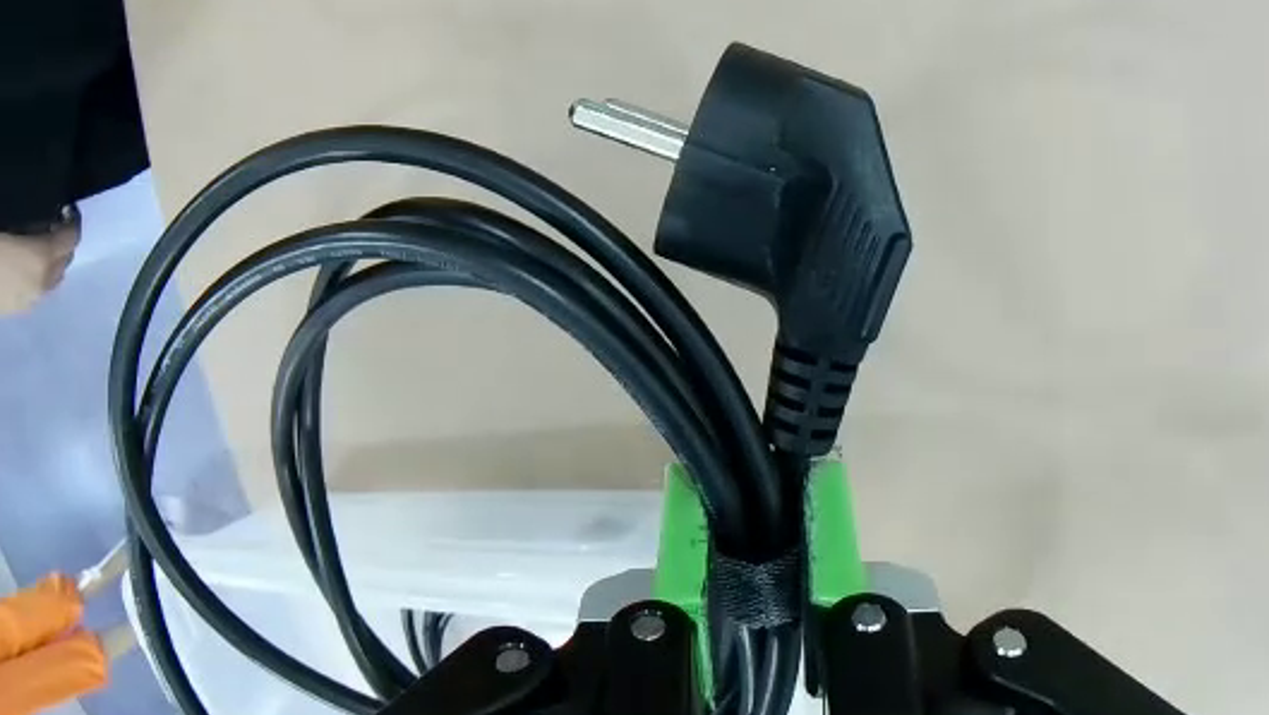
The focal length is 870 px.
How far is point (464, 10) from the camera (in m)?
0.330
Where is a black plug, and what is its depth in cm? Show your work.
Position in the image: (783, 207)
Endpoints: (709, 273), (889, 162)
Size in the image = √((889 - 709)² + (273 - 162)²) = 211 px
Physical size ≈ 3.2 cm
Depth = focal length × physical size / size in the image = 870 × 3.2 / 211 = 13.2 cm
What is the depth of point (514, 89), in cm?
33.6
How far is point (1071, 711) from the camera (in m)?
0.088
